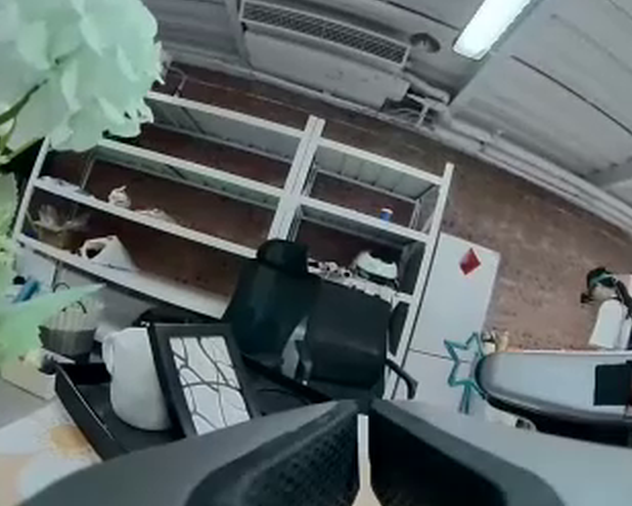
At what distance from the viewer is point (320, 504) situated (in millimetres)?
82

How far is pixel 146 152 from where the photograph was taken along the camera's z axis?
1.97 metres

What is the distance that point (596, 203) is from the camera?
2409 mm

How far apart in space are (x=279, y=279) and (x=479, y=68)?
196.6 cm

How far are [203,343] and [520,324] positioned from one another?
3.11 metres

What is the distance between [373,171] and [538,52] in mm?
1475

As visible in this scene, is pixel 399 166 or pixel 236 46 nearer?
pixel 399 166

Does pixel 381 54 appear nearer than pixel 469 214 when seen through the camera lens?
Yes

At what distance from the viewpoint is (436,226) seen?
6.299 feet

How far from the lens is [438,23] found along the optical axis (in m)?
1.73

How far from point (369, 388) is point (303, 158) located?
1439 millimetres

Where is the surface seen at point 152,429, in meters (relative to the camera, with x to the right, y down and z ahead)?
(-0.173, 0.180, 0.283)

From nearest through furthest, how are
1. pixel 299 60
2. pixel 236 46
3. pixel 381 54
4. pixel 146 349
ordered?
pixel 146 349
pixel 381 54
pixel 299 60
pixel 236 46

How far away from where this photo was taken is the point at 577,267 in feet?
8.53

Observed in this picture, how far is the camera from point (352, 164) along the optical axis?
2.19 meters

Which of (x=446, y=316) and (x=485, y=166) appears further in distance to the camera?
(x=485, y=166)

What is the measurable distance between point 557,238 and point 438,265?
179.0cm

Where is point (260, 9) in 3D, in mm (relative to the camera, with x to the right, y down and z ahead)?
(-438, -1724, 1876)

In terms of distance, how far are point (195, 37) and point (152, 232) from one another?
189.1 centimetres

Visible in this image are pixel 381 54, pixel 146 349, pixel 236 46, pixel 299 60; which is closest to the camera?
pixel 146 349

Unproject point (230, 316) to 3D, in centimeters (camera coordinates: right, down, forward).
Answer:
(-44.9, 32.8, 158.7)

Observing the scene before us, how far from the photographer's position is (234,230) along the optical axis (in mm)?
2515

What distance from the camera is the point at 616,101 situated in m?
1.55
